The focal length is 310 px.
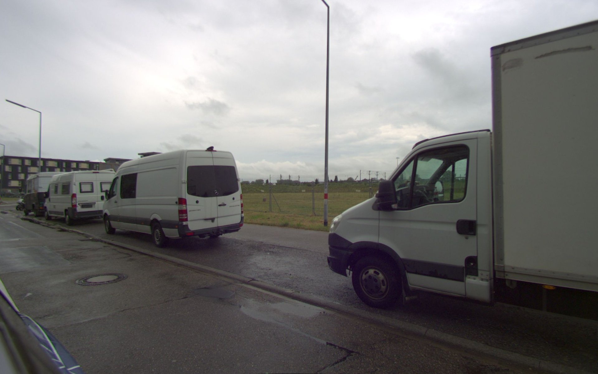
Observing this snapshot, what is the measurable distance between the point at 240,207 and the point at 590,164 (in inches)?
295

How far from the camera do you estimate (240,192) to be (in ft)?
29.4

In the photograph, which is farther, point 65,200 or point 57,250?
point 65,200

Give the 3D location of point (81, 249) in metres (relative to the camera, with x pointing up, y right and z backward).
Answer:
(-1.70, -5.85, -8.52)

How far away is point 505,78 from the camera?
301 cm

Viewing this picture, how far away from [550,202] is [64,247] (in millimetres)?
10661

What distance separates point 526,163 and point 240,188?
714cm

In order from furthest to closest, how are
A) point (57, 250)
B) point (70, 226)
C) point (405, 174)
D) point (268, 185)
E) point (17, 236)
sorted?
1. point (268, 185)
2. point (70, 226)
3. point (17, 236)
4. point (57, 250)
5. point (405, 174)

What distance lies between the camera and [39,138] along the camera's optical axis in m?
27.5

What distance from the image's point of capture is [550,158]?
2.78 m

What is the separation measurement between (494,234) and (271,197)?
16681mm

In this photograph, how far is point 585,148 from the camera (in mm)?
2631

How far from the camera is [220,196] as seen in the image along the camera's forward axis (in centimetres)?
837

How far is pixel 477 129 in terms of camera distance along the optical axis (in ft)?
10.9

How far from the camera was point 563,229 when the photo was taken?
107 inches

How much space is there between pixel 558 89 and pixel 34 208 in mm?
24857

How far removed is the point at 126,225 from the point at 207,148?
4.25 m

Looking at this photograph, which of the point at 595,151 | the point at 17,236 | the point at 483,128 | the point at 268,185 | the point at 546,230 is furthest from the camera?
the point at 268,185

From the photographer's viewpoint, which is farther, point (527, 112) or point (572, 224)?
point (527, 112)

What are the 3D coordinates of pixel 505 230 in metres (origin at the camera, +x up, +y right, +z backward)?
(-0.42, 2.05, -3.01)

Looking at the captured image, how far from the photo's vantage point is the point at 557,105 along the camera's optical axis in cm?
274

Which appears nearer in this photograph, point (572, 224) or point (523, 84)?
point (572, 224)

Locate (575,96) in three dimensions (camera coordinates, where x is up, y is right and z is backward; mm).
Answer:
(747, 2412, -2666)
